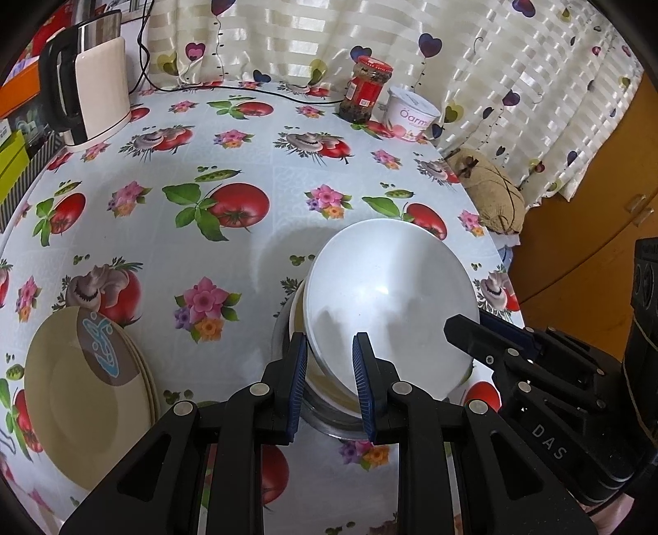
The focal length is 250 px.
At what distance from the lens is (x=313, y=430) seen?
172mm

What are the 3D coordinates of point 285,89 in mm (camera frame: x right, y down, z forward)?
(-91, -407, 438)

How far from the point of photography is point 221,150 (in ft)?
0.950

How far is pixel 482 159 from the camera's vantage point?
0.578 metres

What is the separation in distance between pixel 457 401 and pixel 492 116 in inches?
30.80

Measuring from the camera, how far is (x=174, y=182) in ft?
0.803

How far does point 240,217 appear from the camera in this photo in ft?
0.808

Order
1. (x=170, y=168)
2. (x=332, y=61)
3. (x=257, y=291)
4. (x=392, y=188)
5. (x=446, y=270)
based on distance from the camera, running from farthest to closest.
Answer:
(x=332, y=61)
(x=392, y=188)
(x=170, y=168)
(x=257, y=291)
(x=446, y=270)

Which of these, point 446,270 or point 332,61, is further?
point 332,61

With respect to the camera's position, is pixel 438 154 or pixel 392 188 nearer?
pixel 392 188

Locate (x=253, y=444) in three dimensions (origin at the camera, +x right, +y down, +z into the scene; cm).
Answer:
(-1.9, 4.4, 5.4)

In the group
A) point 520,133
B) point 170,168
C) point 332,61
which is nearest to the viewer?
point 170,168

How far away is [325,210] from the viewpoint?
28.2cm

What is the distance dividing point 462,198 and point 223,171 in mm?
383

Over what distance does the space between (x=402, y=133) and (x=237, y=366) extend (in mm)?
487

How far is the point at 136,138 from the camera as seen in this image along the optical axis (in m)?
0.265

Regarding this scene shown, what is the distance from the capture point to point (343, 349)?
155 mm

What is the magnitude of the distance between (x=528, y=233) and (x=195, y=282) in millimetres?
1101

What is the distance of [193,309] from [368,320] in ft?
0.465

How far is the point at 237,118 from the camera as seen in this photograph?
0.339 metres

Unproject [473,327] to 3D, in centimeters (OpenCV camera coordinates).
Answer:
(8.3, 2.9, 12.5)

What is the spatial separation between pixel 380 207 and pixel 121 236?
30.7cm

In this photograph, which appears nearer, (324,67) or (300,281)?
(300,281)
